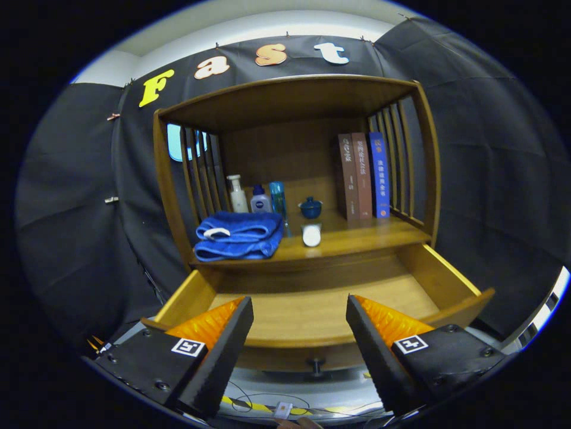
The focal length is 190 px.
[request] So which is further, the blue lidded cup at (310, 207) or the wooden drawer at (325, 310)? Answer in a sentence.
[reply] The blue lidded cup lies farther out.
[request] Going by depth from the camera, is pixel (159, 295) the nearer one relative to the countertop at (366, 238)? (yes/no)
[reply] no
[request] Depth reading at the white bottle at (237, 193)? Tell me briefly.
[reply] About 0.561 m.
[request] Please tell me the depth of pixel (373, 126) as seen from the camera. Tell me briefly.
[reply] About 0.555 m from the camera.
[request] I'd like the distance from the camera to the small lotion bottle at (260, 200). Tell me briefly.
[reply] Roughly 0.577 m.
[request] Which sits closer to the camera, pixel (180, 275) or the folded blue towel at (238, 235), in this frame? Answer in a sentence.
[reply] That's the folded blue towel at (238, 235).
